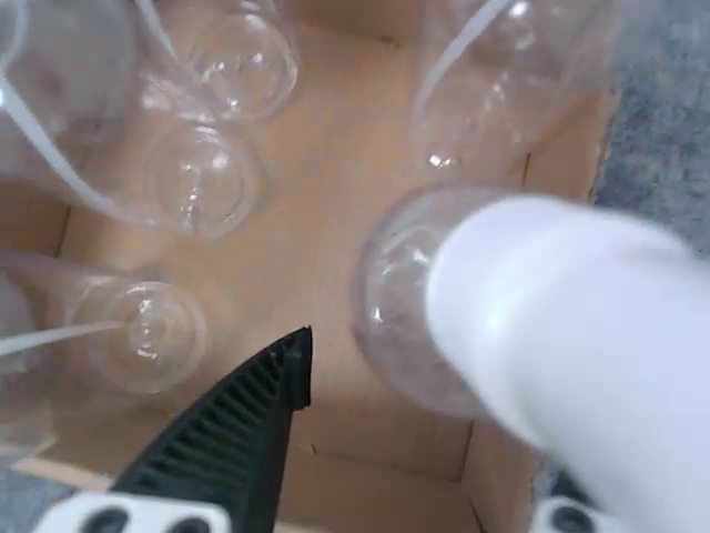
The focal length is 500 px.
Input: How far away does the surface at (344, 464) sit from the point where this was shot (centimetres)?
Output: Approximately 16.0 centimetres.
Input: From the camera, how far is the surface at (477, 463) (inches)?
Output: Approximately 5.9 inches.
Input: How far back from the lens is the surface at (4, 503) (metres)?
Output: Approximately 0.168 metres.
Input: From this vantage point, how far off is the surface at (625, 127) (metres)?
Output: Approximately 0.175 metres.
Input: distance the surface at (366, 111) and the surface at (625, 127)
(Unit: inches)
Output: Approximately 3.6 inches.
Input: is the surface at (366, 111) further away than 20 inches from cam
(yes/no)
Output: No.
